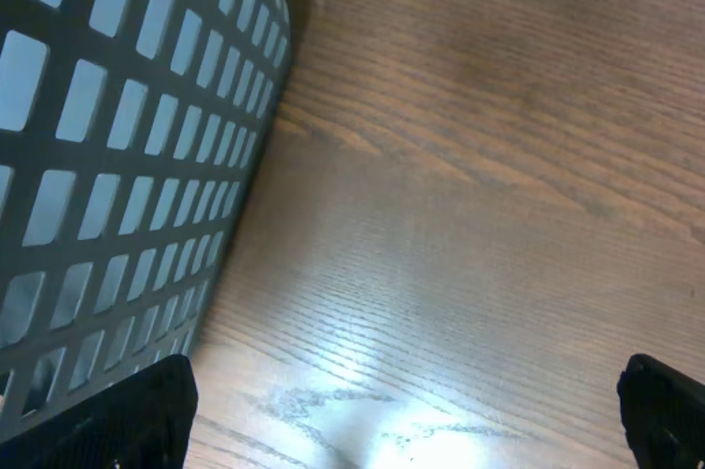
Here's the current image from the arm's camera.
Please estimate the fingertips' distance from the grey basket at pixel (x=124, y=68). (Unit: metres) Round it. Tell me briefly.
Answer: 0.15 m, roughly.
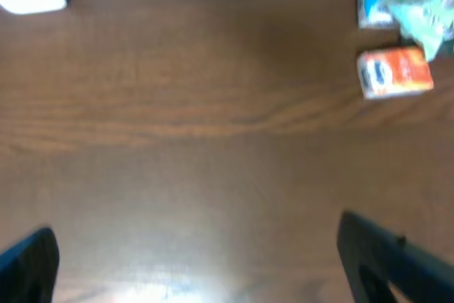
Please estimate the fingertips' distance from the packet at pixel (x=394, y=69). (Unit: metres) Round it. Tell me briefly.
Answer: 0.39 m, roughly.
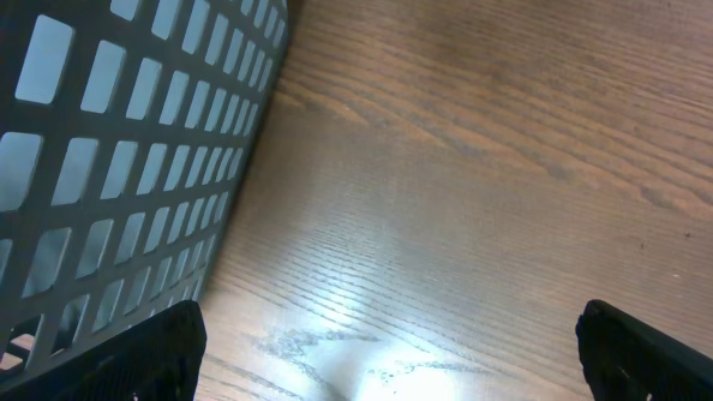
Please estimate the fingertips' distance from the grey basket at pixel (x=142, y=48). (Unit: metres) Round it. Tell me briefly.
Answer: 0.15 m, roughly.
